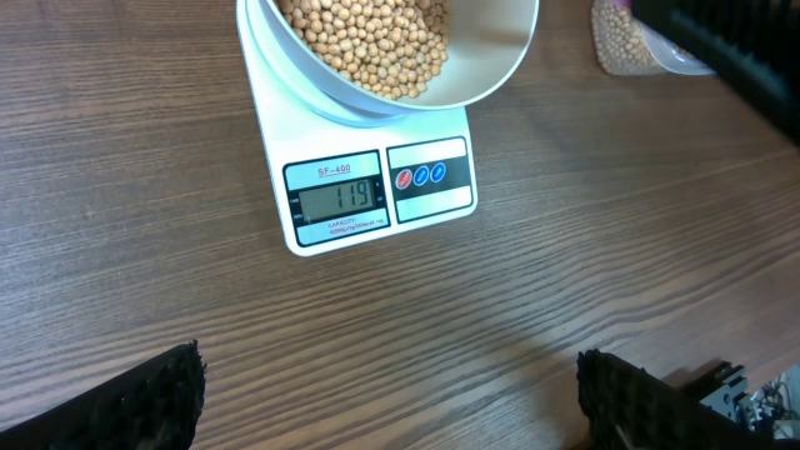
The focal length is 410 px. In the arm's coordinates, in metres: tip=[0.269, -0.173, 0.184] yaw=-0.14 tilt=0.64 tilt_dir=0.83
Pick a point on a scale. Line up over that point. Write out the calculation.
Scale: at (373, 170)
Where the gripper would land: (288, 289)
Offset right in the image ~ 0.052 m
Offset up in the image ~ 0.082 m
Image right, in the arm's axes = (cos(yaw), sin(yaw)) = (cos(-0.14), sin(-0.14)) = (0.990, -0.140)
Image up, in the arm's axes = (-sin(yaw), cos(yaw)) = (0.140, 0.990)
Move = offset right * image right + offset up * image up = 0.052 * (0.990, -0.140) + 0.082 * (0.140, 0.990) = (0.063, 0.074) m
Target = tip + move = (0.269, -0.173) + (0.063, 0.074) = (0.332, -0.099) m
Length of the move = sqrt(0.063**2 + 0.074**2) = 0.097 m
Lined up before the move (within 0.02 m)? 0.097 >= 0.02, so no
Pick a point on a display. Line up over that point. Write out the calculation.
Display: at (334, 200)
Where the gripper would land: (288, 289)
Offset right in the image ~ 0.026 m
Offset up in the image ~ 0.060 m
Image right, in the arm's axes = (cos(yaw), sin(yaw)) = (cos(-0.14), sin(-0.14)) = (0.990, -0.140)
Image up, in the arm's axes = (-sin(yaw), cos(yaw)) = (0.140, 0.990)
Move = offset right * image right + offset up * image up = 0.026 * (0.990, -0.140) + 0.060 * (0.140, 0.990) = (0.034, 0.056) m
Target = tip + move = (0.269, -0.173) + (0.034, 0.056) = (0.303, -0.117) m
Length of the move = sqrt(0.034**2 + 0.056**2) = 0.066 m
Lined up before the move (within 0.02 m)? 0.066 >= 0.02, so no
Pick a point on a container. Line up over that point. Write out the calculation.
Container: at (493, 24)
Where the gripper would land: (288, 289)
Offset right in the image ~ 0.114 m
Offset up in the image ~ 0.174 m
Image right, in the arm's axes = (cos(yaw), sin(yaw)) = (cos(-0.14), sin(-0.14)) = (0.990, -0.140)
Image up, in the arm's axes = (-sin(yaw), cos(yaw)) = (0.140, 0.990)
Move = offset right * image right + offset up * image up = 0.114 * (0.990, -0.140) + 0.174 * (0.140, 0.990) = (0.137, 0.156) m
Target = tip + move = (0.269, -0.173) + (0.137, 0.156) = (0.406, -0.017) m
Length of the move = sqrt(0.137**2 + 0.156**2) = 0.208 m
Lined up before the move (within 0.02 m)? 0.208 >= 0.02, so no
